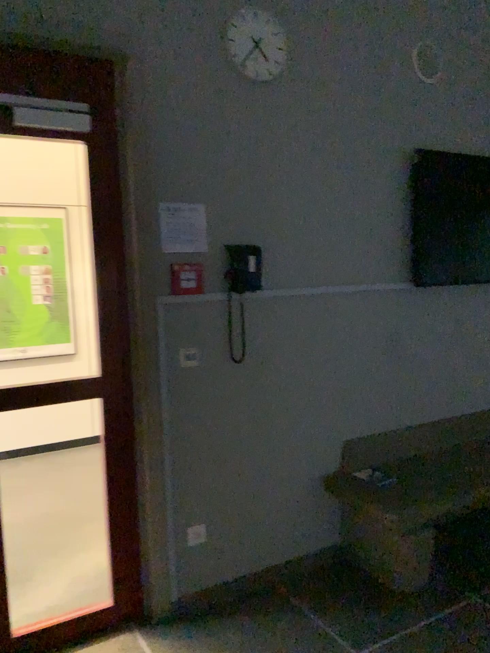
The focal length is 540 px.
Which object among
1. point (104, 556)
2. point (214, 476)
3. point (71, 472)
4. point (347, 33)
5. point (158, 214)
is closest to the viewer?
point (158, 214)

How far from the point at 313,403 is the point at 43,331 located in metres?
2.81

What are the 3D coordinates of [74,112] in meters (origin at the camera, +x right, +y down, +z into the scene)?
(-0.66, -0.80, 2.11)

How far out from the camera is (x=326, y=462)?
2.82 m

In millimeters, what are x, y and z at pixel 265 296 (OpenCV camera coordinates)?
(102, -112, 2578)

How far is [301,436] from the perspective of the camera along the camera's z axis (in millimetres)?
2729

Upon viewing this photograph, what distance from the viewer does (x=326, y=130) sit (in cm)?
269

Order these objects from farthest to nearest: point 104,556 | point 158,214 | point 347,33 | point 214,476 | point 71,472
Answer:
point 71,472
point 104,556
point 347,33
point 214,476
point 158,214

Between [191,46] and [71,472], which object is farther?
[71,472]

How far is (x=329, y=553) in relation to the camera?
2.80m

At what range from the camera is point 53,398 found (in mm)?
2182

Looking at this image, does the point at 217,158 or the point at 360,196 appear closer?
the point at 217,158

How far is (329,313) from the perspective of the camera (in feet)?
9.10

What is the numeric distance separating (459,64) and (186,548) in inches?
118

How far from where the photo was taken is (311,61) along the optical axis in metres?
2.61

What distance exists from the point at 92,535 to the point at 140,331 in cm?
158

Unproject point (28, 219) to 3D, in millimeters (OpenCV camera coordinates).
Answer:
(-1794, -831, 4504)

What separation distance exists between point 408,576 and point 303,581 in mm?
488

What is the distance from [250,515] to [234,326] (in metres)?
0.92

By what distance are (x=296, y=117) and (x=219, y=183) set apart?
1.77 feet

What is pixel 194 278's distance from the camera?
2.39m

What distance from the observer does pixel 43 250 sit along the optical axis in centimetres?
457

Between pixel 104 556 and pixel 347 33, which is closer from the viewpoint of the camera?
pixel 347 33
